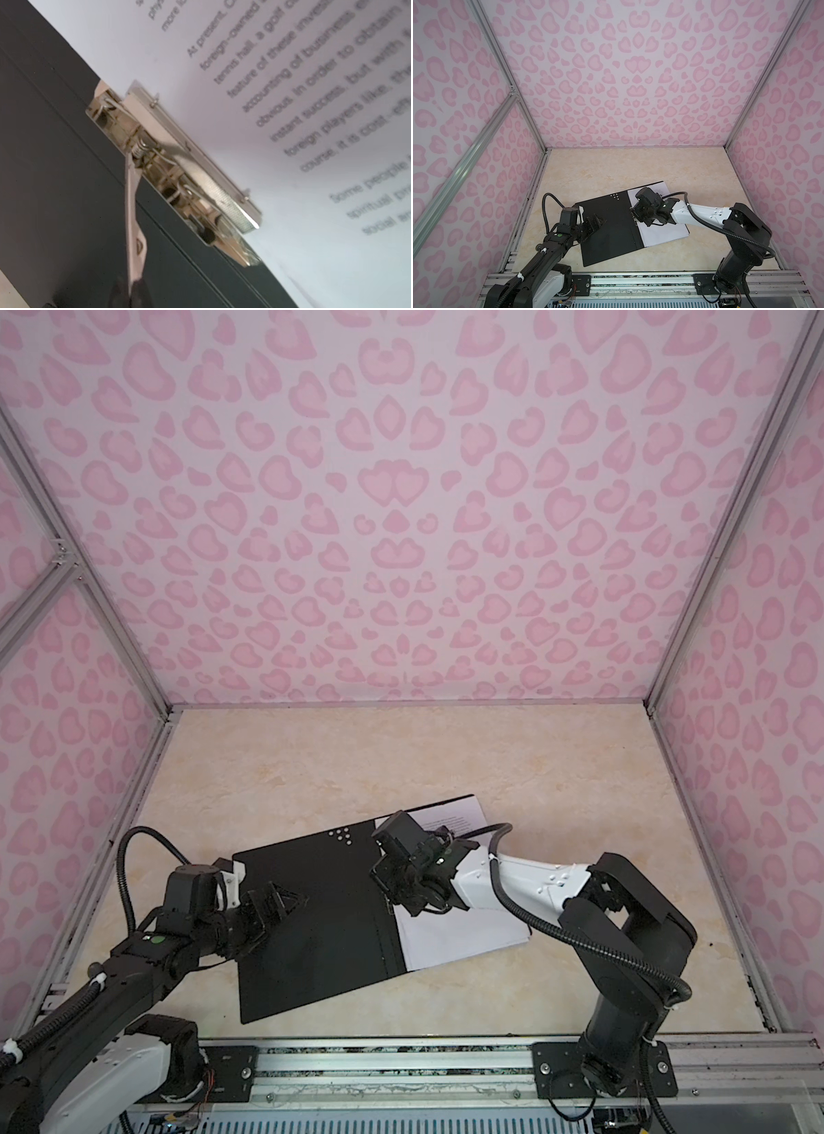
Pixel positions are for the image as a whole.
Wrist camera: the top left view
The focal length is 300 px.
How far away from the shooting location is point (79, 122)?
5.54 inches

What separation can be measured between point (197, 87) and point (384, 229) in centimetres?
7.0

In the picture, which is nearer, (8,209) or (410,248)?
(410,248)

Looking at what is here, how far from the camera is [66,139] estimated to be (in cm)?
15.1

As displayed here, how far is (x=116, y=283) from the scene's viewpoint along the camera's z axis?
0.193 m

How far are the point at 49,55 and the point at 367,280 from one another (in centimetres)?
15.0

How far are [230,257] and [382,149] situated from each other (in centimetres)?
7.2

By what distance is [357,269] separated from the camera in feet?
0.392

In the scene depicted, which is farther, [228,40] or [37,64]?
[37,64]

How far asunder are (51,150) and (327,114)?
0.138 meters

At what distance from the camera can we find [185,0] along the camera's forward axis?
9.6 centimetres

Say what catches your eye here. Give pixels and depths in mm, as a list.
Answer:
- metal clip (184, 158): 119 mm

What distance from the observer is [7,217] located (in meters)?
0.222

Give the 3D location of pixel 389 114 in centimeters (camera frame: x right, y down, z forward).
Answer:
(4.6, -1.1, 9.4)

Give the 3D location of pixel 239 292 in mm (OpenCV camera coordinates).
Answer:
(13, 57, 148)

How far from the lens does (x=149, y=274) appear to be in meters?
0.171

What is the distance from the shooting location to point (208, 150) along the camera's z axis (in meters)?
0.118

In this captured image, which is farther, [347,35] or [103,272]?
[103,272]
